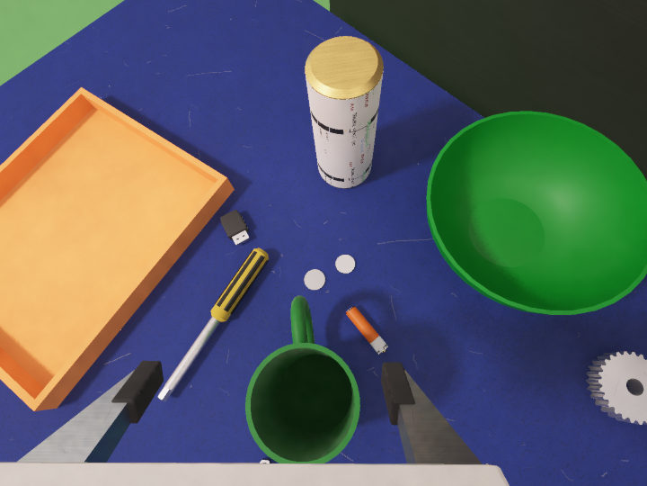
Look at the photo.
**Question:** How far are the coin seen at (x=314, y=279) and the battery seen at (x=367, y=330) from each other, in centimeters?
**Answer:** 6.5 centimeters

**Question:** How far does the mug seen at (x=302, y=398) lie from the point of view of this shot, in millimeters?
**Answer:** 300 millimeters

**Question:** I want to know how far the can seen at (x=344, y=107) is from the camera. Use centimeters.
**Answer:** 24.8 centimeters

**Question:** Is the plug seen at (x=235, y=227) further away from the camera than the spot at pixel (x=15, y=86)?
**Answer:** no

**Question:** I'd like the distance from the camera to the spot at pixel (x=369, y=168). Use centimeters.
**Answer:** 35.3 centimeters

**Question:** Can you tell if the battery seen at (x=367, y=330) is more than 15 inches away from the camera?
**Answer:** no

